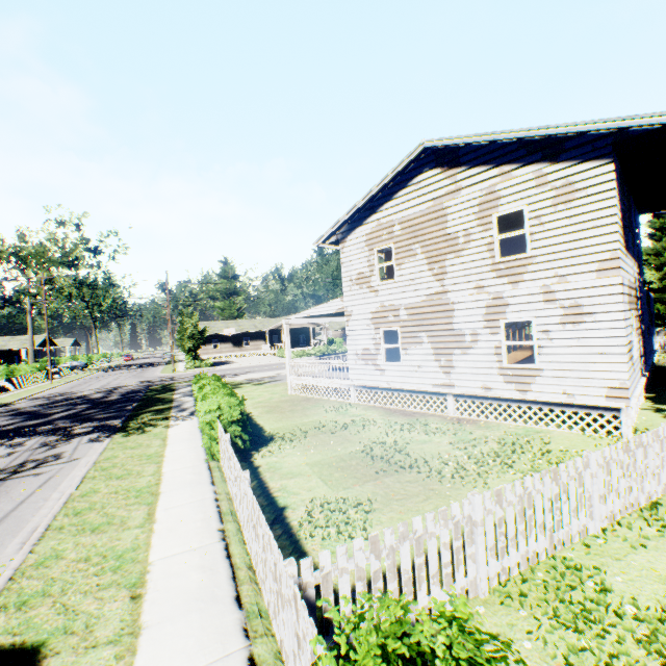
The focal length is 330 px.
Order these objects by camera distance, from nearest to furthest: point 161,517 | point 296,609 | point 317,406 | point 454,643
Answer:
point 454,643 < point 296,609 < point 161,517 < point 317,406

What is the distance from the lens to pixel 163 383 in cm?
2923

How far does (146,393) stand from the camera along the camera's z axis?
2330 cm

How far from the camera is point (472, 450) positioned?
29.9 feet

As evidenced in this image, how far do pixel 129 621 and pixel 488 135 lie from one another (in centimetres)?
1389

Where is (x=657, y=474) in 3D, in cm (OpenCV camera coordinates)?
(592, 258, 608)

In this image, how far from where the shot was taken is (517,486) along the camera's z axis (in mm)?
4566

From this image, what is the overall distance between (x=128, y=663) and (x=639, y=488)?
7943 millimetres

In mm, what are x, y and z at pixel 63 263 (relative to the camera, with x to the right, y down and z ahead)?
(-35014, -9007, 43344)

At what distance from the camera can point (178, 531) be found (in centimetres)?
609

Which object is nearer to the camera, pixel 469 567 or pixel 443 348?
pixel 469 567

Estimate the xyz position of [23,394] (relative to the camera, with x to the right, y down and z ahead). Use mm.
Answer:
(-25886, 5177, 27844)

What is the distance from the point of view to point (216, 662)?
3561mm

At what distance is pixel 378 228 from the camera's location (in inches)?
569

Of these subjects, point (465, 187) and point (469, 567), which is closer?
point (469, 567)

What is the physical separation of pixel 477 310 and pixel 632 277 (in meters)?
5.39

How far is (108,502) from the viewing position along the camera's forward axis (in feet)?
24.3

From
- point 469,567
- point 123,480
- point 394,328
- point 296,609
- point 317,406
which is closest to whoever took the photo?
point 296,609

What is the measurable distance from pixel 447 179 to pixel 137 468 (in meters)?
13.7

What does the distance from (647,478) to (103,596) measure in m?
8.96

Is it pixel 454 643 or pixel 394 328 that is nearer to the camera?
pixel 454 643

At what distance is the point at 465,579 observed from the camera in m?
4.20

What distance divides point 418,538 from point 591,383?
8.52 m
